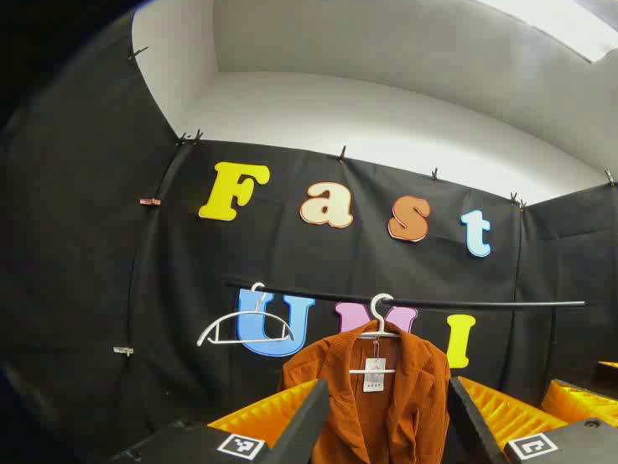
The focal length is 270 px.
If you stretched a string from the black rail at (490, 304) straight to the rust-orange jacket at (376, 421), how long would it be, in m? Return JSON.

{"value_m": 0.40}

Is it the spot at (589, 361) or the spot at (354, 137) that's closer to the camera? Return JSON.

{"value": "spot at (589, 361)"}

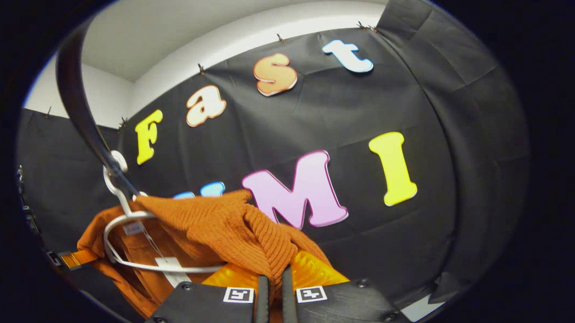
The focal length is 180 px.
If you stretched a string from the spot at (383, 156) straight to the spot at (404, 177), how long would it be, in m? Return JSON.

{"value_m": 0.13}

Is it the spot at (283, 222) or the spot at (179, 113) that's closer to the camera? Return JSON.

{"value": "spot at (283, 222)"}

